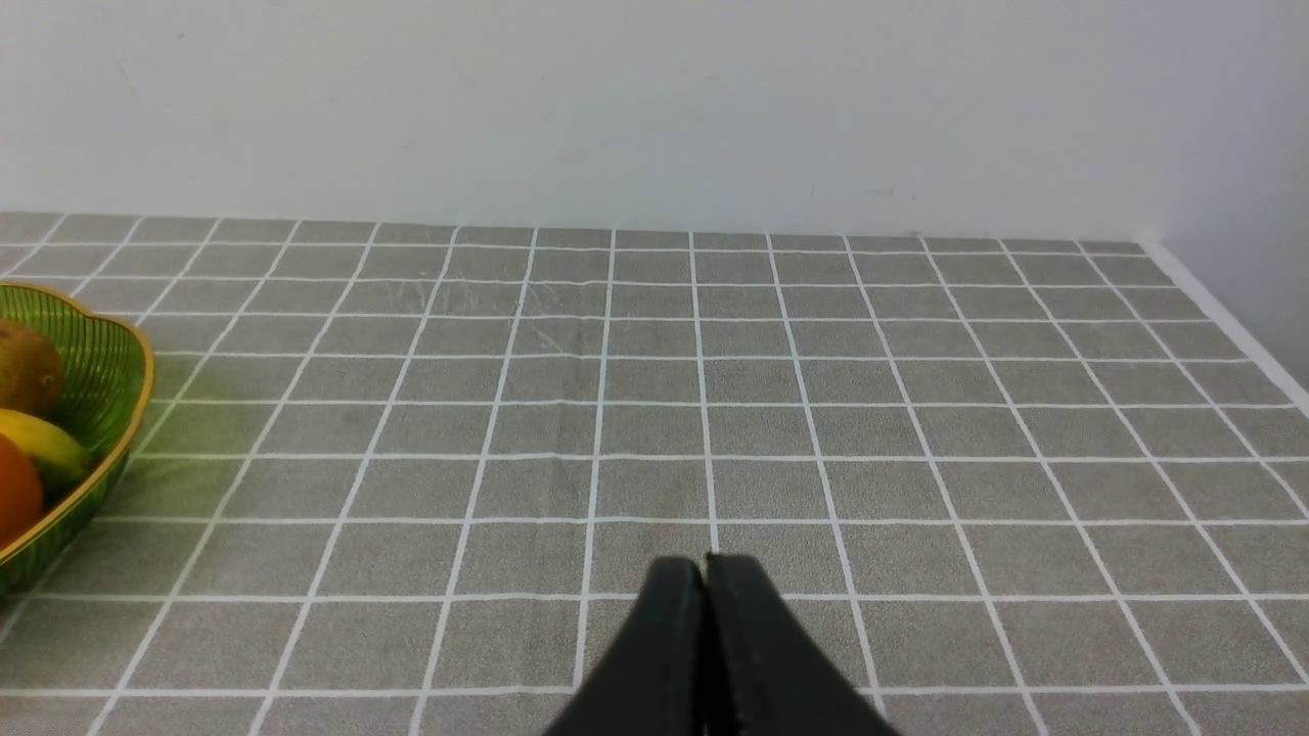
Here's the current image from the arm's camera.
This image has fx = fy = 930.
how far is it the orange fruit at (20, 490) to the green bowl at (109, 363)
Just about 3.6 in.
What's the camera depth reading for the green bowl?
14.6 in or so.
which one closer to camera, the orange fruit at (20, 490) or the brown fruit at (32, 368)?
The orange fruit is closer to the camera.
